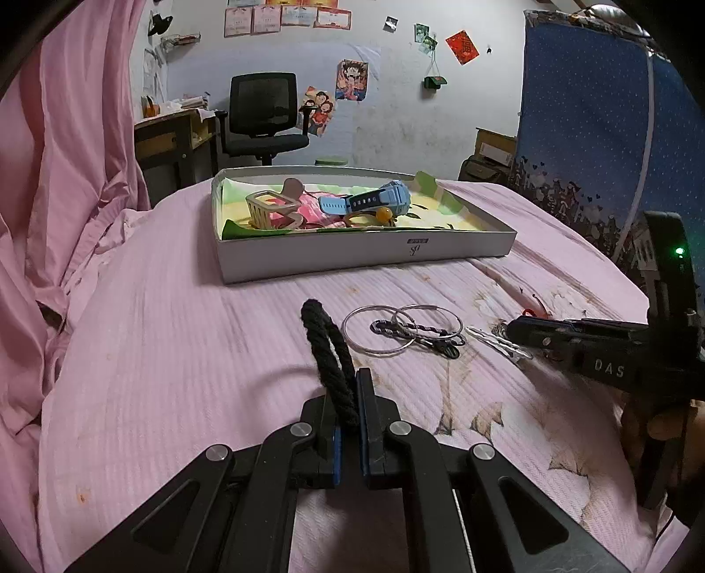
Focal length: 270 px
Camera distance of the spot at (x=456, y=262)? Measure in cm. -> 26.3 centimetres
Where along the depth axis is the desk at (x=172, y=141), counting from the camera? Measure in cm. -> 63.8 centimetres
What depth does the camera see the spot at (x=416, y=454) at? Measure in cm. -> 6.2 centimetres
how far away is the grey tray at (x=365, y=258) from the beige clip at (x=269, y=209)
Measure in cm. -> 9.5 centimetres
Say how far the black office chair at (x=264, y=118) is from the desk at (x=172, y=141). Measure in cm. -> 102.6 centimetres
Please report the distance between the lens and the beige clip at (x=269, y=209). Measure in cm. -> 22.0 centimetres
